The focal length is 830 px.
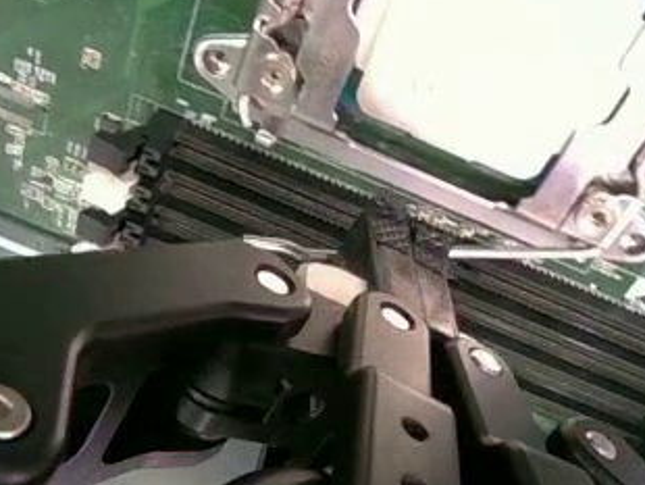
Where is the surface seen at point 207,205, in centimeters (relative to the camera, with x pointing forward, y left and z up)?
(18.5, 2.6, 0.8)

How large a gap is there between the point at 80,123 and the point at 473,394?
11.5cm

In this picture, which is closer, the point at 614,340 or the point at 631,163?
the point at 631,163

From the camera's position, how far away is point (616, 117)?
0.15 m

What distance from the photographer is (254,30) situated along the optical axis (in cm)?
15.9

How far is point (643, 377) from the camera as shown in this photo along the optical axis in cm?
19.0

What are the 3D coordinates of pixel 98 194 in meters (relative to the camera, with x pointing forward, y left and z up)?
(0.174, 0.047, 0.010)

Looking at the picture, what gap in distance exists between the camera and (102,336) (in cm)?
8.7

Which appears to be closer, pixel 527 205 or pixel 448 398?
pixel 448 398

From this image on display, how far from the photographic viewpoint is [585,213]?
0.541 feet

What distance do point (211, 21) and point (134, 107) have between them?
0.03 meters

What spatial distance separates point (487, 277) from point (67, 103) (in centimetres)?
10.0

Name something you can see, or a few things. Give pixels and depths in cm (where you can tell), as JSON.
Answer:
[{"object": "small flat square cpu", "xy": [504, 30], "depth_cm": 14.6}, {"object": "thin silver wire locking lever", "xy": [525, 252]}]

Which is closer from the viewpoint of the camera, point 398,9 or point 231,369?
point 231,369

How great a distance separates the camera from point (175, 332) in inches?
3.78

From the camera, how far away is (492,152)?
16.0cm

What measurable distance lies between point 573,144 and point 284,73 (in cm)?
5.6

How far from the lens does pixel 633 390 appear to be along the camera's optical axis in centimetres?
19.3
